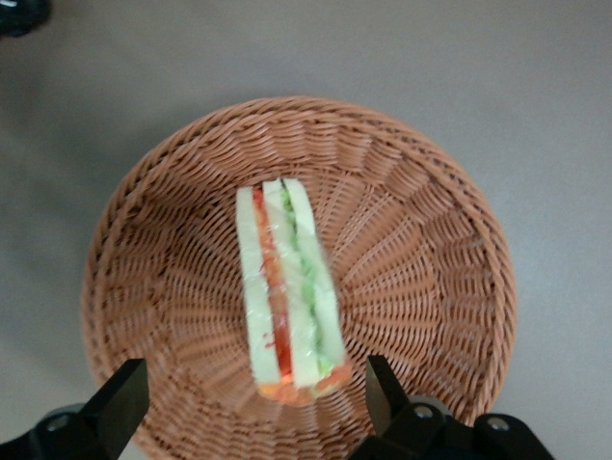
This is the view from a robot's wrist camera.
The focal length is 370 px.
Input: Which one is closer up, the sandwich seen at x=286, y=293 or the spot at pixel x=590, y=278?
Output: the sandwich seen at x=286, y=293
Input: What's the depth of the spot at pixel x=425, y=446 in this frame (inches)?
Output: 3.5 inches
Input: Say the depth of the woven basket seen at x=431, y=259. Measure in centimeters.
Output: 28.2 centimeters
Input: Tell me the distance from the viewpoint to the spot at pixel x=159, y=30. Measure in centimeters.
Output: 27.8 centimeters
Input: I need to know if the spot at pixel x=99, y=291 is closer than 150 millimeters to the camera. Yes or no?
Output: no
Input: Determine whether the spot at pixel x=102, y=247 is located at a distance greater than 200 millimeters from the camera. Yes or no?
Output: yes
